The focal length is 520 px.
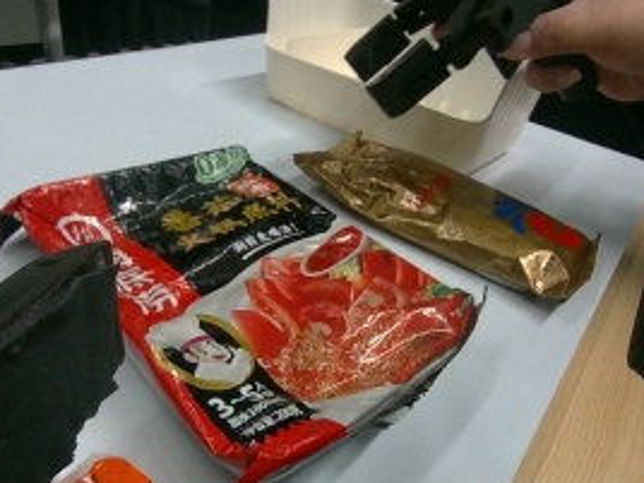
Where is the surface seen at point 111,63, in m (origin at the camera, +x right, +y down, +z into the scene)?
(-0.208, -0.176, 0.516)

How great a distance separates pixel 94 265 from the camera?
8.0cm

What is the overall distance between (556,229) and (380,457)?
0.189 meters

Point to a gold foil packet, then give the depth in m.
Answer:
(455, 212), 0.327 m

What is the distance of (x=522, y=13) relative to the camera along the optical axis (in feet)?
0.837

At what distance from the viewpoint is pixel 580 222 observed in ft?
1.291

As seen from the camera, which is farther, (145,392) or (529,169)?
(529,169)

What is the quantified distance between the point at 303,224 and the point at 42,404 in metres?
0.220

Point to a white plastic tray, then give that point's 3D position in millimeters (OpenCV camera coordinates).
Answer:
[323, 30], at (1, -208, 514)

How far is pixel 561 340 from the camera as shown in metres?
0.277

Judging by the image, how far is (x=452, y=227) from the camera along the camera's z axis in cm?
31.8

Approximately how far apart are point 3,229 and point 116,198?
5.5 cm

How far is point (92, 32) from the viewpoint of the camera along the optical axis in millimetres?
2335

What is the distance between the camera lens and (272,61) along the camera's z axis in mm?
465

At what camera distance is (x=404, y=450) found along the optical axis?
205mm

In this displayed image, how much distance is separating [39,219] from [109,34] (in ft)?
8.201

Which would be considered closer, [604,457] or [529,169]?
[604,457]

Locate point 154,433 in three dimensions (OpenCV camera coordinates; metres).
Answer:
(-0.062, 0.072, 0.194)

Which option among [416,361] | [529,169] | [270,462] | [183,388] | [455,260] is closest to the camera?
[270,462]
